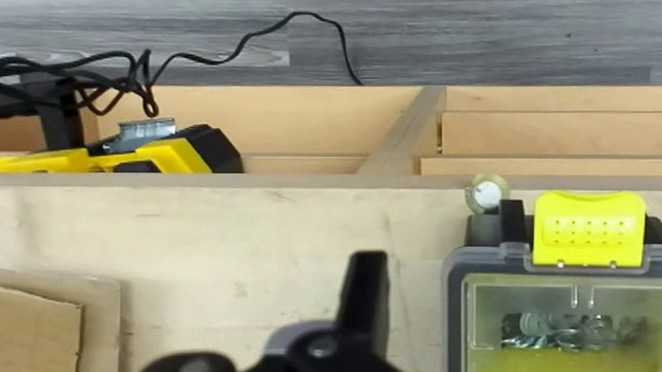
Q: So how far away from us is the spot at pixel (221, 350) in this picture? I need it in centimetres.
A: Looks like 47.5 cm.
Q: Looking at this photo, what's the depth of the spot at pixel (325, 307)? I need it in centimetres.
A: Its depth is about 45.4 cm.
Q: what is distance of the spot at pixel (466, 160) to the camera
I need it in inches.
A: 27.7 in from the camera.
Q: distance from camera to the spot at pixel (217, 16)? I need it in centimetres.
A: Looks like 136.5 cm.
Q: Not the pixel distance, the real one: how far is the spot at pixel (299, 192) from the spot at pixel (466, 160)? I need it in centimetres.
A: I'd say 30.6 cm.
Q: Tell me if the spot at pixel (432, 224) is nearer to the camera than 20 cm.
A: no
